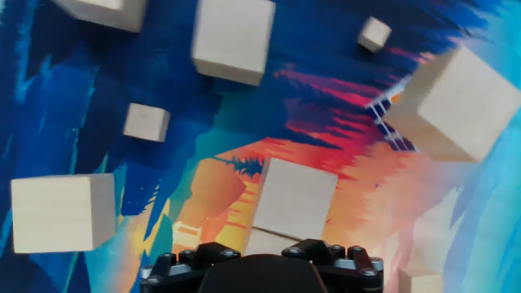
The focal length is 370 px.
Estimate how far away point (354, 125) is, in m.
0.37
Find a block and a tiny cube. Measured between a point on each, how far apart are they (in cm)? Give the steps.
Block: at (63, 204), depth: about 29.3 cm
Tiny cube: at (147, 118), depth: about 32.7 cm
Difference across the image: about 9.1 cm
Depth difference = 32.7 - 29.3 = 3.4 cm
Straight-line distance = sqrt(difference across the image^2 + depth difference^2) = sqrt(9.1^2 + 3.4^2) = 9.7 cm
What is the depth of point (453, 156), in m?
0.28
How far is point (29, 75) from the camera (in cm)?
34.7
